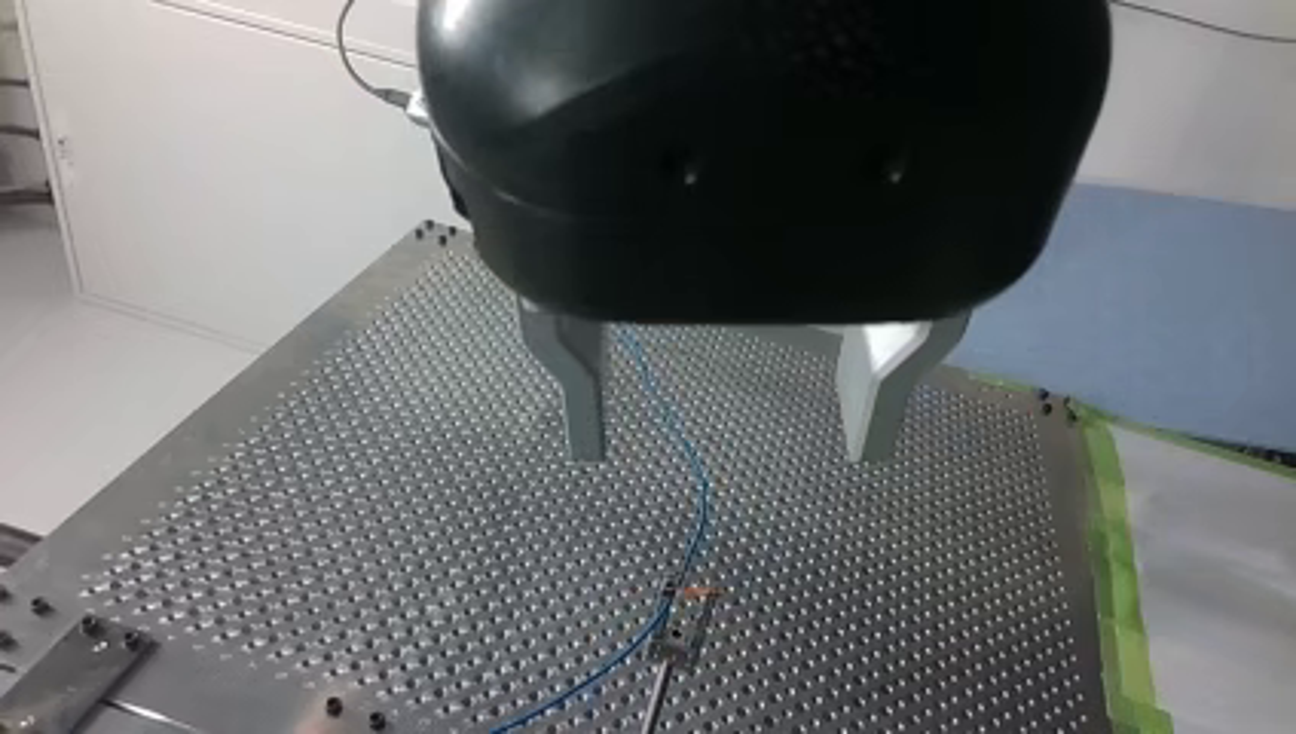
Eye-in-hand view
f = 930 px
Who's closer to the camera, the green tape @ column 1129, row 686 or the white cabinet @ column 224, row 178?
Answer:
The green tape
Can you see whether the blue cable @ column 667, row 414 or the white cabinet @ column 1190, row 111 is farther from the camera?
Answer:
The white cabinet
